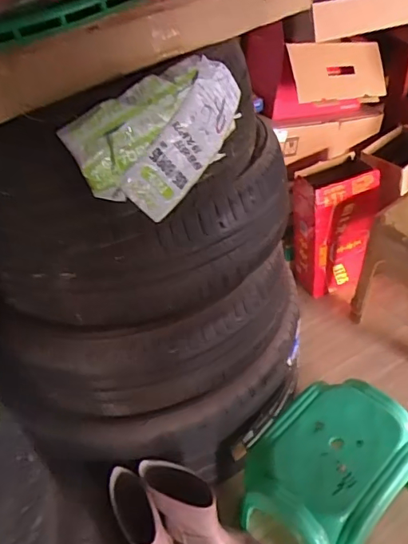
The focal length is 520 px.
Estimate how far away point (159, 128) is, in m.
0.672
